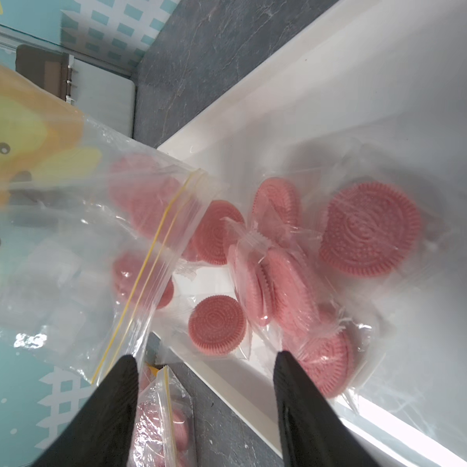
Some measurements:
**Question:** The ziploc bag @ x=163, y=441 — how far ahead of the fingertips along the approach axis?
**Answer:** around 3 inches

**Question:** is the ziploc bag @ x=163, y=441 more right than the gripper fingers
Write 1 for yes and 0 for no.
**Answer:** 0

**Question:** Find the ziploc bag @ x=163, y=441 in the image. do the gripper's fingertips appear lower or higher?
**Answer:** higher

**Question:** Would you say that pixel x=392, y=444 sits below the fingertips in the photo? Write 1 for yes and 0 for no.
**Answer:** 1

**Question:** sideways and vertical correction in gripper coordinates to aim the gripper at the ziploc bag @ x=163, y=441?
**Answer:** 1 inch left, 8 inches down

